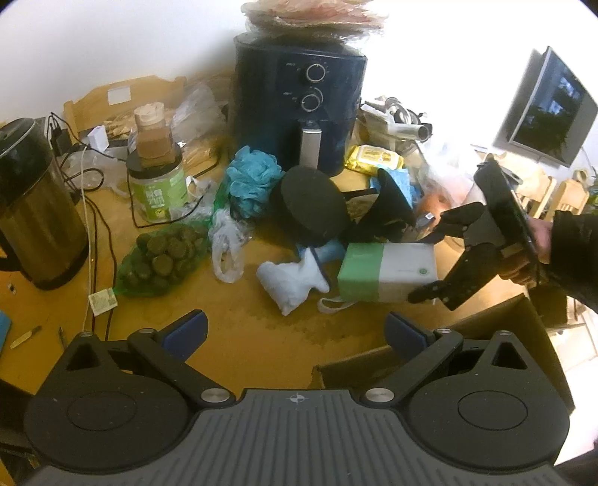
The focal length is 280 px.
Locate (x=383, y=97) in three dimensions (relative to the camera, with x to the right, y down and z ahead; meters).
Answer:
(0.234, -0.405, 0.648)

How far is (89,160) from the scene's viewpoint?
451mm

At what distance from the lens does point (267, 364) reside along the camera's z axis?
318 millimetres

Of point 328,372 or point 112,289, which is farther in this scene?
point 112,289

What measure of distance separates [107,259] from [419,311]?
502mm

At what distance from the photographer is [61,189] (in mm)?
298

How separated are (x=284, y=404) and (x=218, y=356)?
0.29 metres

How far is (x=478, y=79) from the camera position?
742 mm

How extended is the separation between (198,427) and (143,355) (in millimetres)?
33

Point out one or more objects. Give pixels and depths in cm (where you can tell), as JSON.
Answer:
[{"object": "cardboard box", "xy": [512, 318], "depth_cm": 23.8}, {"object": "dark air fryer", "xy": [299, 101], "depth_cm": 39.7}, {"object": "green net bag", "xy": [160, 258]}, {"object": "green jar", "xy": [156, 183], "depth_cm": 37.4}, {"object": "blue bath pouf", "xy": [252, 180], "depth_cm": 40.4}, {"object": "white sock", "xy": [292, 280], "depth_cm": 34.7}]

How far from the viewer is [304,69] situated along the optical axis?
0.36 meters

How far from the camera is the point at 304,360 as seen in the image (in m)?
0.33

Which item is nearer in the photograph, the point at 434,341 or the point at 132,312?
the point at 434,341

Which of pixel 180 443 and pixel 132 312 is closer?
pixel 180 443

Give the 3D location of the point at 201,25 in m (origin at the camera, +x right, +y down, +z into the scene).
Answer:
(-0.245, -0.570, 0.514)

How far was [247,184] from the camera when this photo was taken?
40.4 cm

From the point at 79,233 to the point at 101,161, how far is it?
0.20m

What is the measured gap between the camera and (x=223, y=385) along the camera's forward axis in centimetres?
29.4
